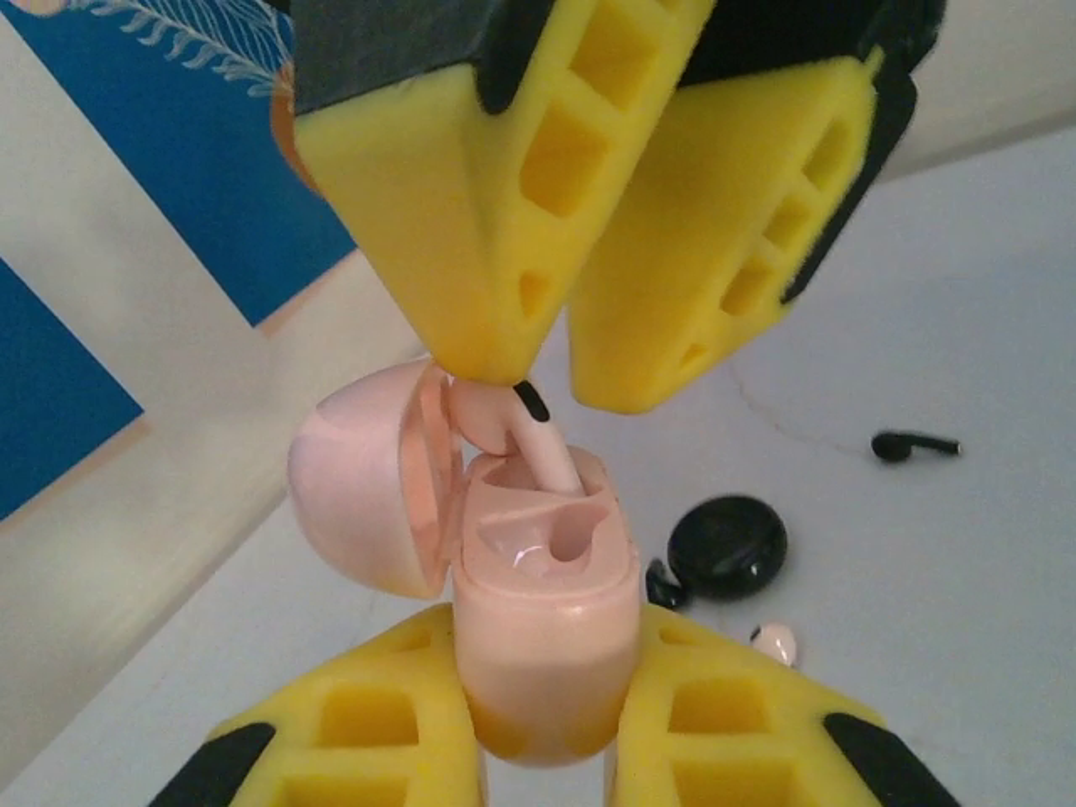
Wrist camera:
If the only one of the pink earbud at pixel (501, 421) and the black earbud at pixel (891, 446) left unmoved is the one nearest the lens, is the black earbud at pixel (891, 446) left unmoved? no
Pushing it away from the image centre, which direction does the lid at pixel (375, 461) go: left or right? left
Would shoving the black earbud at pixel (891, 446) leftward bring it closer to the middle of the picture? yes
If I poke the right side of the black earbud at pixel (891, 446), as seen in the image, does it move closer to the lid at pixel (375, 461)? yes
